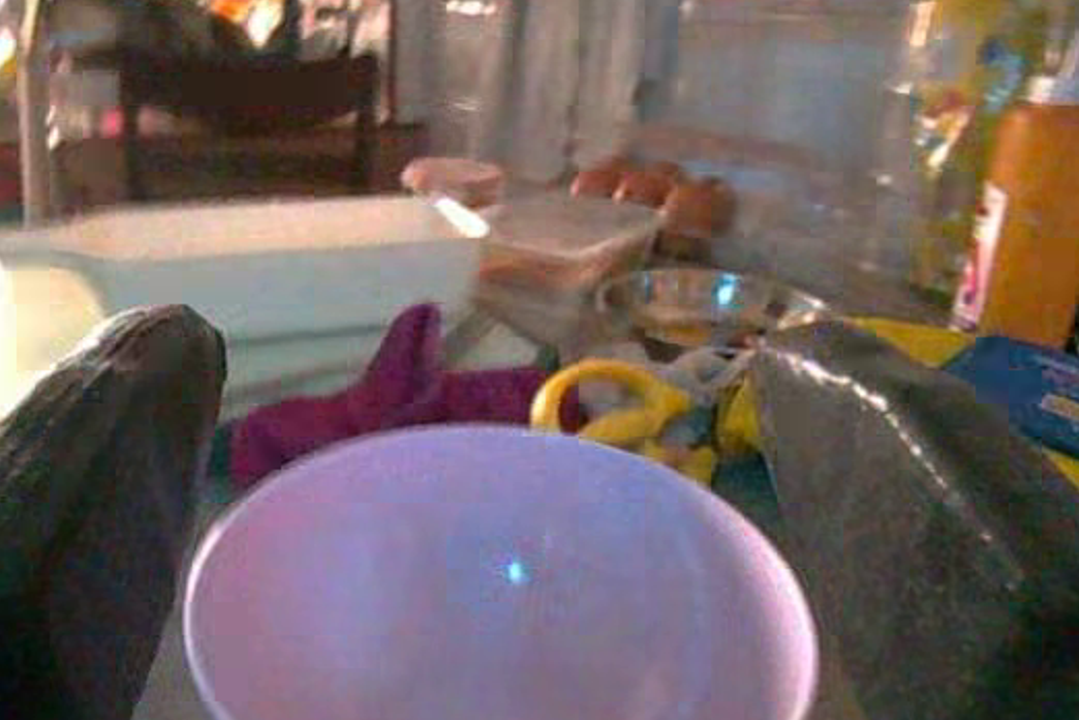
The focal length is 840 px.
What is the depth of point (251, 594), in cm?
19.7
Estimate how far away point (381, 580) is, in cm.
22.3
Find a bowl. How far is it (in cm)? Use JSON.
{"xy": [457, 627], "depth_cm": 22.2}
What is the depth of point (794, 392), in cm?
8.9
